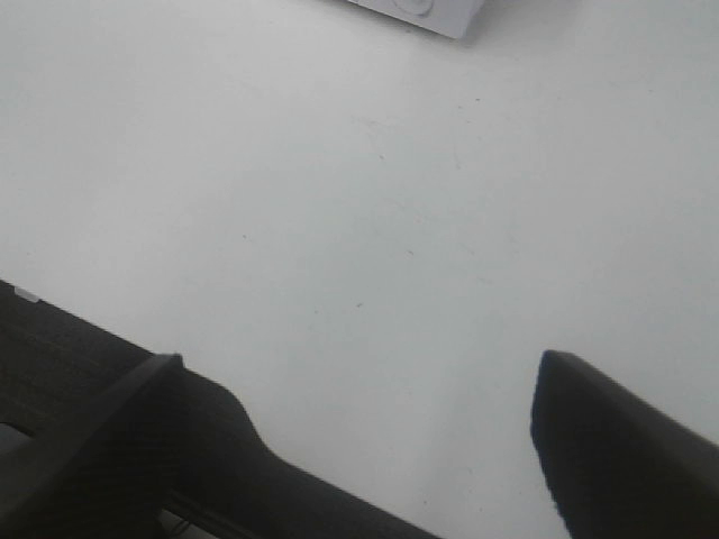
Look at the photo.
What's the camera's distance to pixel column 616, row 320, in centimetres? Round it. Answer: 39 cm.
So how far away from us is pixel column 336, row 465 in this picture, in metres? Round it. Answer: 0.36 m.
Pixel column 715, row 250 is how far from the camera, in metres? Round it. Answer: 0.41 m.
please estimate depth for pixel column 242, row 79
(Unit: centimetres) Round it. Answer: 46 cm.
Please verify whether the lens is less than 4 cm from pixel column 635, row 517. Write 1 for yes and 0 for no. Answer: 0
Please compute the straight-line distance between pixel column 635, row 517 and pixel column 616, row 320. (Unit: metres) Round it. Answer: 0.33 m.
